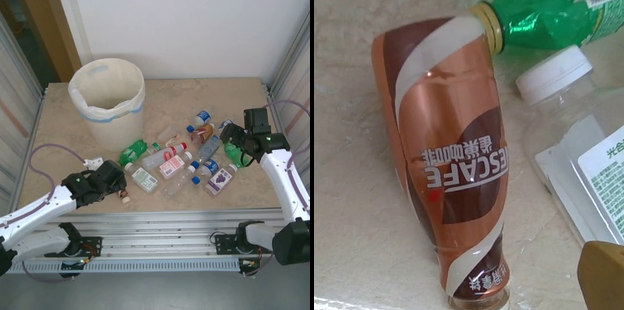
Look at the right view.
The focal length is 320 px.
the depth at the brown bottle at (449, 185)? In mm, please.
About 143 mm.
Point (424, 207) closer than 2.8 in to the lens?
no
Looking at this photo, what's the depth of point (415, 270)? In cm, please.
Maybe 18.9 cm.
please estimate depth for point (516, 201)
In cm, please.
Close to 20.8 cm.
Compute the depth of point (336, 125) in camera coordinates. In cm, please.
Roughly 17.8 cm.
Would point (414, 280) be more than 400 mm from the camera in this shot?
no
